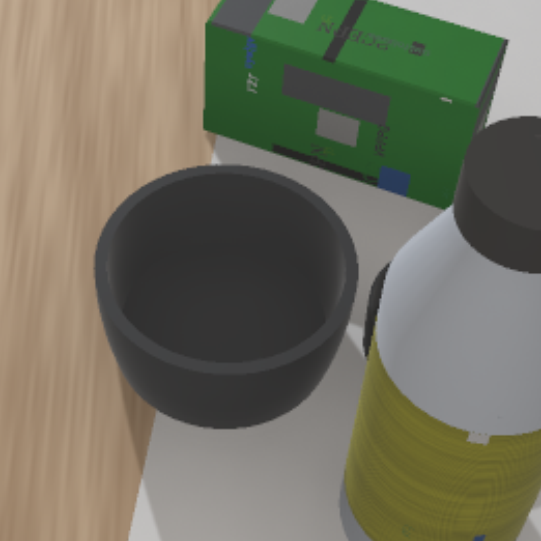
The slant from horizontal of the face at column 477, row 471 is 90°.
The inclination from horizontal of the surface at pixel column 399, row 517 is 90°.
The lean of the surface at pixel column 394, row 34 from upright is 90°.
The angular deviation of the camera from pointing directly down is 37°.
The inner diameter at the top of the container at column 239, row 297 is 2.7 inches.
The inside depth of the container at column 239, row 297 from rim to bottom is 1.2 inches.
